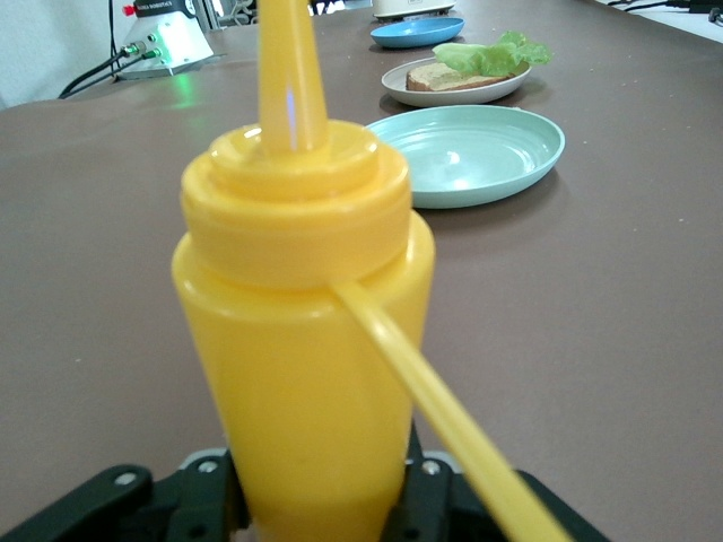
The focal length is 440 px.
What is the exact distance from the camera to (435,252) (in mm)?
304

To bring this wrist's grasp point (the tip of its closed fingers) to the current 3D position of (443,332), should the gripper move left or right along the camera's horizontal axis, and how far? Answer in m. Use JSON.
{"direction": "right", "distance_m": 0.055}

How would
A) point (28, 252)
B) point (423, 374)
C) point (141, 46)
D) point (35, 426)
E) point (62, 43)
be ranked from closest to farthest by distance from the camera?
point (423, 374), point (35, 426), point (28, 252), point (141, 46), point (62, 43)

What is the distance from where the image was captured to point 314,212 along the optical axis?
0.224ft

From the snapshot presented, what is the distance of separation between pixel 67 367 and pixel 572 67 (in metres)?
0.689

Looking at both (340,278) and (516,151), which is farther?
(516,151)

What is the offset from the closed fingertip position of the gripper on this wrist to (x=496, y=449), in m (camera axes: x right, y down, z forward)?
(0.067, 0.016, 0.021)

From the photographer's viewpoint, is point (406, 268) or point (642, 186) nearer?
point (406, 268)

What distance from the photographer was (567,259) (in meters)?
0.279

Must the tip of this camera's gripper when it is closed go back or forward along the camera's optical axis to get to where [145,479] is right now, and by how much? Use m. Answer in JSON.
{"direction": "back", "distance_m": 0.055}

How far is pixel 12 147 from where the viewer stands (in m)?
0.660

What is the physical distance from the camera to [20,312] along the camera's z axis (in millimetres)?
314

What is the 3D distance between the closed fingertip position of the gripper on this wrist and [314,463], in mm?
76

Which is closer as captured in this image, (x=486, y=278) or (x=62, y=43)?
(x=486, y=278)

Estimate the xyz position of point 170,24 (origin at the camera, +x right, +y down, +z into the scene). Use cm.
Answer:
(-45.4, -58.2, 101.3)

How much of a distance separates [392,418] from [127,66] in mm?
1205

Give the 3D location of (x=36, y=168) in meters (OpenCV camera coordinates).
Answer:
(-0.431, -0.137, 0.569)

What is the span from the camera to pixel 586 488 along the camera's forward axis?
0.548 feet

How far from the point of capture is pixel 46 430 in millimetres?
225

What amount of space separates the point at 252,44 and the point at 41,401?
3.837 ft

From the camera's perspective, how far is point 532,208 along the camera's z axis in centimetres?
33.3

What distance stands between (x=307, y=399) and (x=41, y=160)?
693mm

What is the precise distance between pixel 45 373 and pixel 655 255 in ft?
1.247

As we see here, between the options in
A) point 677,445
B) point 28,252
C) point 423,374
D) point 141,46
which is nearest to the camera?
point 423,374

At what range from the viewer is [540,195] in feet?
1.133

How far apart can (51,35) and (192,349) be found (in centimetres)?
131.7

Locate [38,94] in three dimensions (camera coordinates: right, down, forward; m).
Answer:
(-0.803, -0.441, 1.070)
